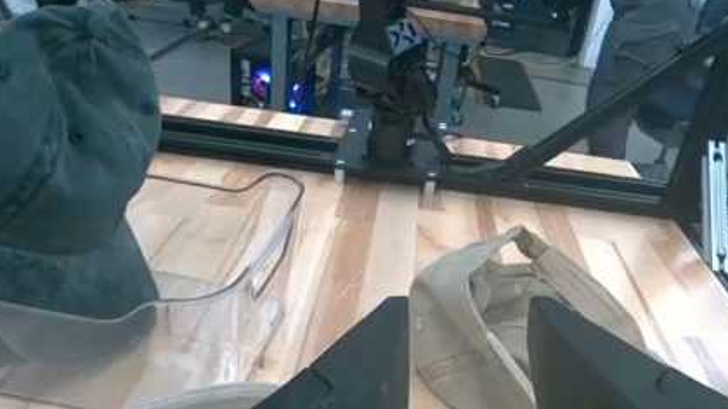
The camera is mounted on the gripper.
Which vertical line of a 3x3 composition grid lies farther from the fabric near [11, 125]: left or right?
right

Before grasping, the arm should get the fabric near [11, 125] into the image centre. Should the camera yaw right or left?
left

